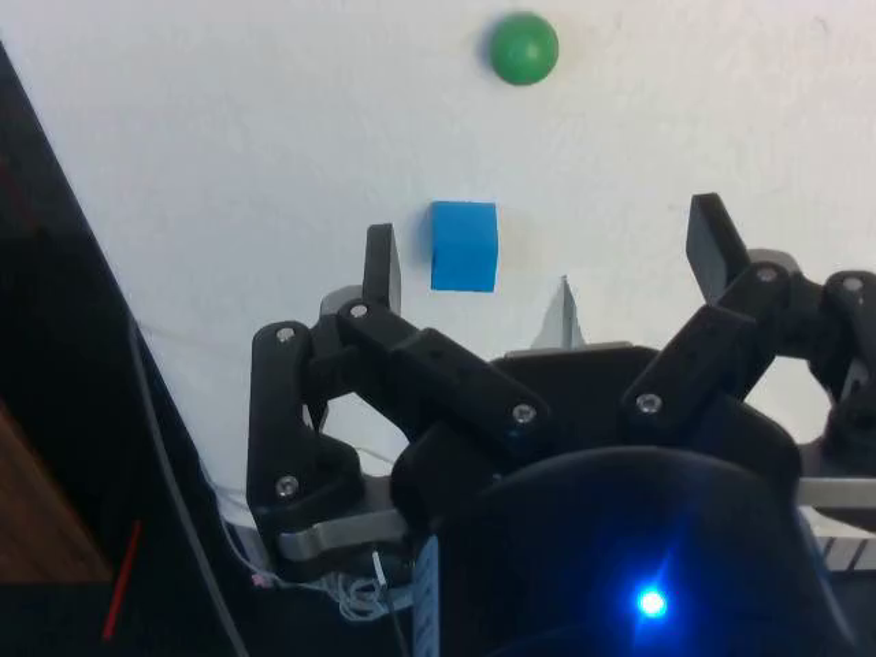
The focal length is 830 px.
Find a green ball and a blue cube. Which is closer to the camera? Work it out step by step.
Green ball: pixel (524, 44), depth ≈ 51.3 cm
Blue cube: pixel (463, 226), depth ≈ 61.8 cm
Depths: 51.3 < 61.8
Closer: green ball
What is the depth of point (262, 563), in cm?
103.5
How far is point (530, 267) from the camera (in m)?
0.686
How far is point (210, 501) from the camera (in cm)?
99.8
